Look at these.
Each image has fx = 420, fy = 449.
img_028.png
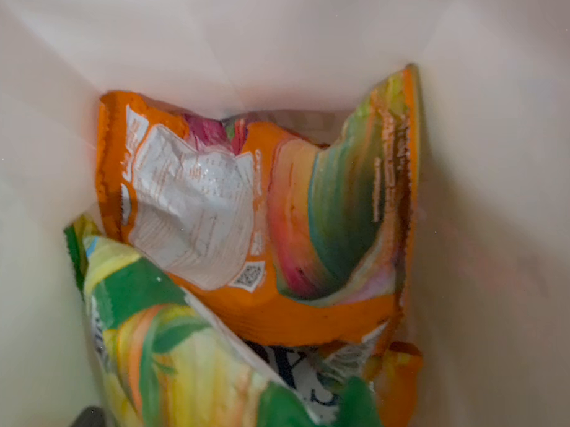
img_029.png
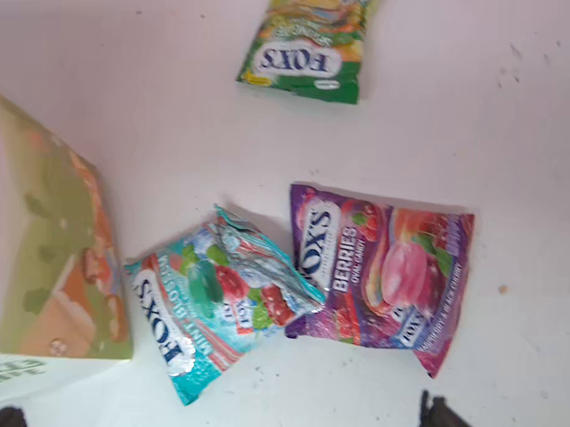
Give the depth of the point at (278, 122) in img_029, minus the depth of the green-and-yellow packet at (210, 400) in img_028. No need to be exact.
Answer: 14 inches
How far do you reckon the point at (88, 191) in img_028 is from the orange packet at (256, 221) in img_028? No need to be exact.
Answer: 3 inches
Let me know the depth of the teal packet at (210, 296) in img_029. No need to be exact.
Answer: 14 inches
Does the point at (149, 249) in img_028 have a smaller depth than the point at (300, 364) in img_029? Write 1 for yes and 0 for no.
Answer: 1
